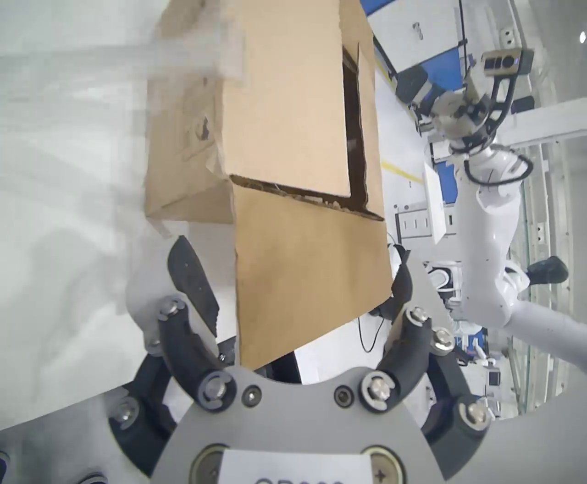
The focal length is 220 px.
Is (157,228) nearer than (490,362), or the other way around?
(157,228)

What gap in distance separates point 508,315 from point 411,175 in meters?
3.889

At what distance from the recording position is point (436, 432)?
0.059 meters

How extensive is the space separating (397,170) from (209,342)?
361.7 centimetres

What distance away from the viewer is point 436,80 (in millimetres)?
3405

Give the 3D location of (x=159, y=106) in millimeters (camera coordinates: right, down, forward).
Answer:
(-146, -144, 221)

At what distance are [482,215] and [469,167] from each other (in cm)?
9.3

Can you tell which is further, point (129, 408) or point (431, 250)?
point (431, 250)

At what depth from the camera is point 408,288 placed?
9.8cm

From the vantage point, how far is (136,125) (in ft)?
0.773

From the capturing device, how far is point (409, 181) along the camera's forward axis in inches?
143.54

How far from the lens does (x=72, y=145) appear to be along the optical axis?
19.2cm

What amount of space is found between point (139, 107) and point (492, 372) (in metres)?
6.463

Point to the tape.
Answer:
(184, 56)

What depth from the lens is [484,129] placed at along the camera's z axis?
30.7 centimetres

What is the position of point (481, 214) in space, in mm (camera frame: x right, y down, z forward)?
(337, -51, 388)

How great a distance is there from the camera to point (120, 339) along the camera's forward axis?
213mm

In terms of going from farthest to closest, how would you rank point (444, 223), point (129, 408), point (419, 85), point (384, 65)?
point (384, 65) → point (444, 223) → point (419, 85) → point (129, 408)
